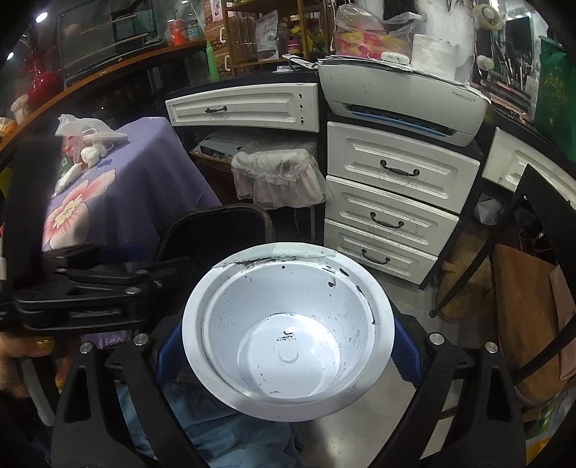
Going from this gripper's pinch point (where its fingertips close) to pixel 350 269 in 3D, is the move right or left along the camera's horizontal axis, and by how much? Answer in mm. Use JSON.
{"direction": "right", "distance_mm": 30}

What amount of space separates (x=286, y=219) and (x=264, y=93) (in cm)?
63.3

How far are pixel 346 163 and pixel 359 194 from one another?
0.102m

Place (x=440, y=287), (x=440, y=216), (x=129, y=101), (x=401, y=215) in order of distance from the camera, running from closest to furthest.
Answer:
(x=440, y=216) < (x=401, y=215) < (x=440, y=287) < (x=129, y=101)

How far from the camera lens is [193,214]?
403 mm

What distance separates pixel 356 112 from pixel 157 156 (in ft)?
1.491

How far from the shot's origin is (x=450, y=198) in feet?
1.572

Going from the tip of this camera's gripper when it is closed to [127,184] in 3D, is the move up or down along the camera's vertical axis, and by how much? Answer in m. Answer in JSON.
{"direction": "up", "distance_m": 0.102}

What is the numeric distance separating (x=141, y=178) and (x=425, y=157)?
59.9 centimetres

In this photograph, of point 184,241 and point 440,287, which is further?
point 440,287

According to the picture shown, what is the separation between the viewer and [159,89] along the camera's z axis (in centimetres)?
120.5

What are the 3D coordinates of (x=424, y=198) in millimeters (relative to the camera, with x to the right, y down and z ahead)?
(381, -96, 529)

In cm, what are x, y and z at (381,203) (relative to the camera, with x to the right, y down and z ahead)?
(27.6, -8.8, 61.7)

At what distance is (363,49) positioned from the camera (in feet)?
1.288

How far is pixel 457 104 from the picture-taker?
0.295m

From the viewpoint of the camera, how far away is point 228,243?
461 mm

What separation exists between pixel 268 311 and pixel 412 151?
1.755 feet

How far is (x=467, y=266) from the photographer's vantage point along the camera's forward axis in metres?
0.585

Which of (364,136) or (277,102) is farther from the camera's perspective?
(277,102)

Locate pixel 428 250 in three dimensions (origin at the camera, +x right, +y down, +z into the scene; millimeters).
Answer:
(456, 57, 617)

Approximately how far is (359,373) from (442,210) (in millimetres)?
622

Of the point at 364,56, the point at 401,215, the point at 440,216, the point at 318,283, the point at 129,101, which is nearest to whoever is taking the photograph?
the point at 318,283

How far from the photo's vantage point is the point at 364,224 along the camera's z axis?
0.701m

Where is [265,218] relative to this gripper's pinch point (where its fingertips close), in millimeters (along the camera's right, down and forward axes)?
(-41, -61, 243)

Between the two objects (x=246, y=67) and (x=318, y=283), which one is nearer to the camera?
(x=318, y=283)

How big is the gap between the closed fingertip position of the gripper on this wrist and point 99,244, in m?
0.244

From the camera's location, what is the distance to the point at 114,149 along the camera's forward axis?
31.5 cm
